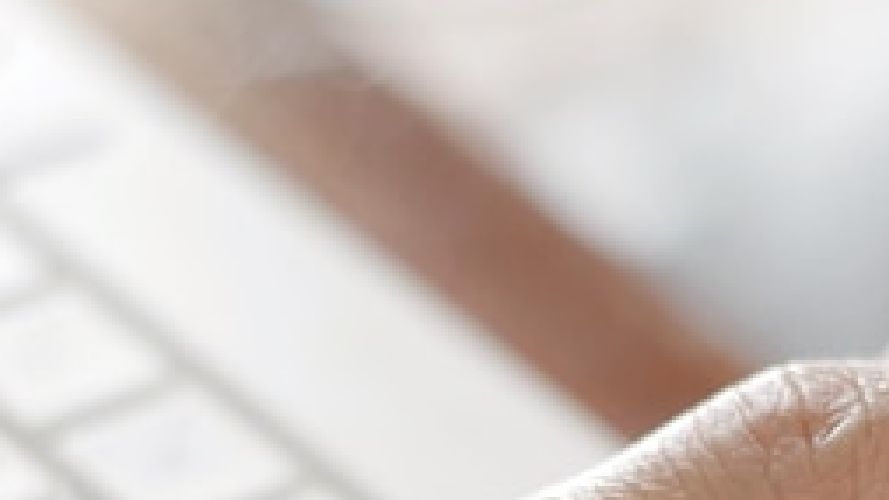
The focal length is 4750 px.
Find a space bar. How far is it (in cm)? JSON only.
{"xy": [309, 323], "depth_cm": 37.8}
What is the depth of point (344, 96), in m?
0.433
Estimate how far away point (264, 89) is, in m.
0.433
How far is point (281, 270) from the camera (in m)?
0.384
